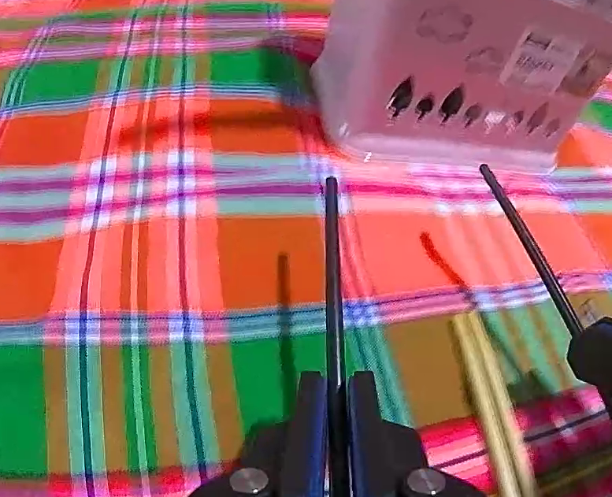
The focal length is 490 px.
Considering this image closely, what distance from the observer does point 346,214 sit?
20.9 cm

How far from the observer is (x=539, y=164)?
0.263 m

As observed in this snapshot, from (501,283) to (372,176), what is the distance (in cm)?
7.9

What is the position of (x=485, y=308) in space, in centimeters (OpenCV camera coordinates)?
(7.3, 2.5, 18.8)

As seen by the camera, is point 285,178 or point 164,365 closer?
point 164,365

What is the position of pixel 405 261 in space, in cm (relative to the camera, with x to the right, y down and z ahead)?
(4.1, 0.5, 19.8)

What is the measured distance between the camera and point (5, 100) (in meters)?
0.225

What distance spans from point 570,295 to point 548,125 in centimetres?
10.3

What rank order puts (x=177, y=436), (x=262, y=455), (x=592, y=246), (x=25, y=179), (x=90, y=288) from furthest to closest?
1. (x=592, y=246)
2. (x=25, y=179)
3. (x=90, y=288)
4. (x=177, y=436)
5. (x=262, y=455)

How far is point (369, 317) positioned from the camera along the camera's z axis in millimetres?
178

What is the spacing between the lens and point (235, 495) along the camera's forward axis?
3.04 inches

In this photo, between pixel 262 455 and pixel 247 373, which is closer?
pixel 262 455

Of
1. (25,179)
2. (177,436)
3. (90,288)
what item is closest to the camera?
(177,436)

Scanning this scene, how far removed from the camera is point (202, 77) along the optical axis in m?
0.257

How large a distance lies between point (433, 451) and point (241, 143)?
0.522ft

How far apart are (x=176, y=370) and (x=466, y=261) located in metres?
0.129

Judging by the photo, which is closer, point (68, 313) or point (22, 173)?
point (68, 313)

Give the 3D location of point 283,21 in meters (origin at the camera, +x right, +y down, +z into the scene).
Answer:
(-0.019, -0.164, 0.323)

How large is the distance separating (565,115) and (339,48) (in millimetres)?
132

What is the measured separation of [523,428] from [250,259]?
121mm

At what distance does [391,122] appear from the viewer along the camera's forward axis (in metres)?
0.232

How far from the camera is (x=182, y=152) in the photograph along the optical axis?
215mm

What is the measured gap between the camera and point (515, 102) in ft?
0.748
